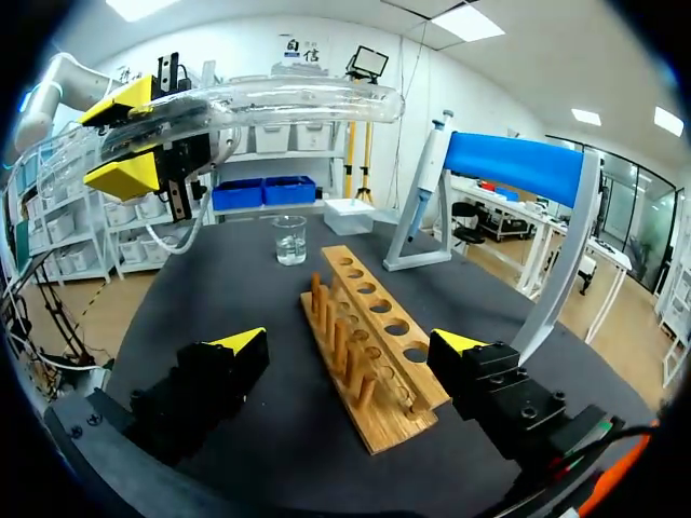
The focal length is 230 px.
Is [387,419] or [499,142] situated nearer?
[387,419]

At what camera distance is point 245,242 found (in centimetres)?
52.1

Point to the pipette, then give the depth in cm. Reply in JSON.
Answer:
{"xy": [427, 178], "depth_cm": 32.4}

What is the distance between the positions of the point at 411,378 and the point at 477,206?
341.1 centimetres

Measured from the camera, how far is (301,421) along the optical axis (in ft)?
0.545

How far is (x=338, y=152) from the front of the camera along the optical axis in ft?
5.773

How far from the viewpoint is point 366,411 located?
0.168 metres

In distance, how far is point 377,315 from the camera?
0.190 meters

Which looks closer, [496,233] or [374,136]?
[374,136]

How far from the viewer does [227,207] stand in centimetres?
157.4

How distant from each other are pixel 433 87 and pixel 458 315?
311.9 cm

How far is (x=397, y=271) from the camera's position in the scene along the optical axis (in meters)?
0.431

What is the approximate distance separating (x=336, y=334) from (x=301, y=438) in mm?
109

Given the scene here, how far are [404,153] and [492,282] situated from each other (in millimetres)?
2512

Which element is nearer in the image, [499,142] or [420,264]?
[499,142]

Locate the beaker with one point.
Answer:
[288,240]

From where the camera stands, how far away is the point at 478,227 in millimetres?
3056

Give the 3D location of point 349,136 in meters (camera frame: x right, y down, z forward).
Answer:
(-0.007, -0.895, 1.609)

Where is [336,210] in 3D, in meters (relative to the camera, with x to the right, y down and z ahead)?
(-0.035, -0.103, 0.568)
